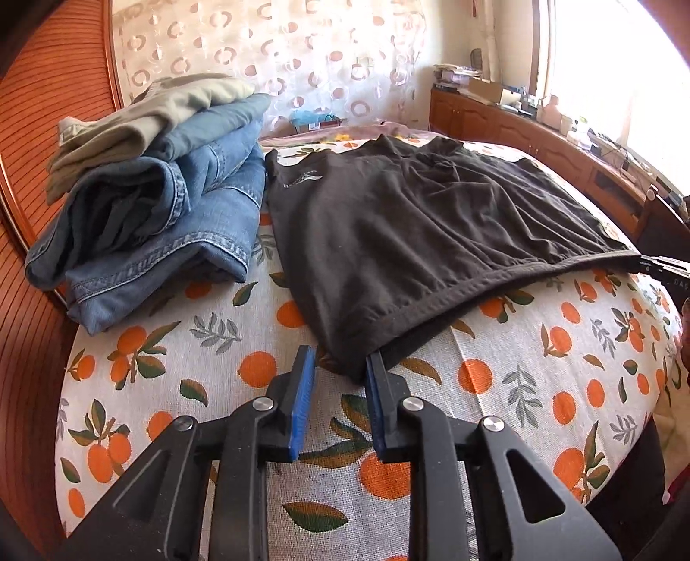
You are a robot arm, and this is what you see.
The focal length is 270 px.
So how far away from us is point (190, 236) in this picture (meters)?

I'd say 0.130 m.

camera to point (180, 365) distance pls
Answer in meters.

It's about 0.129 m away.

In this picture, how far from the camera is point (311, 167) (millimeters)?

271 mm from the camera.

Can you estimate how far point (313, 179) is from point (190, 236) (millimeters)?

approx 154 mm

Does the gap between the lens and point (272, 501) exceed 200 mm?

No.

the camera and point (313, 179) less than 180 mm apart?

No.

